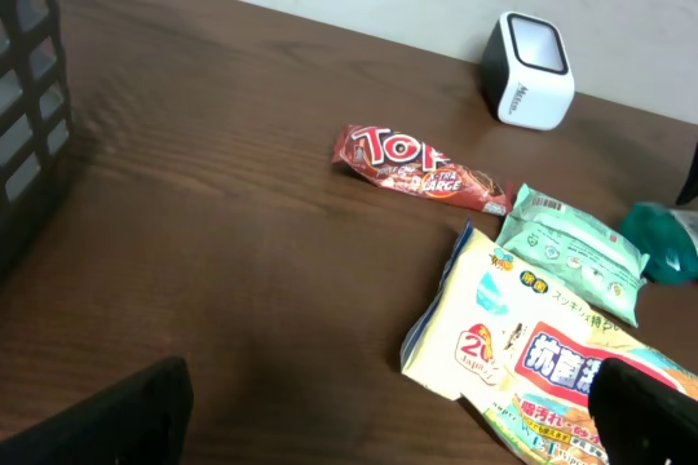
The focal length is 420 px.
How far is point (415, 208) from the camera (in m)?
0.345
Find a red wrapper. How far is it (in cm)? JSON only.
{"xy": [398, 162], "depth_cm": 33.3}
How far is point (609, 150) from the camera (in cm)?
52.8
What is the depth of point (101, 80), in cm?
33.7
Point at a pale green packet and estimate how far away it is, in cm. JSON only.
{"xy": [553, 234], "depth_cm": 32.7}
